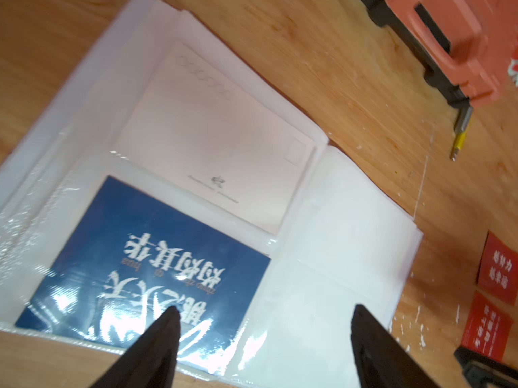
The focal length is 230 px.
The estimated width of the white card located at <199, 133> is 3.9 inches.
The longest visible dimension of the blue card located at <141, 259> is 6.1 inches.
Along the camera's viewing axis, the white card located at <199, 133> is 7.5 inches out.
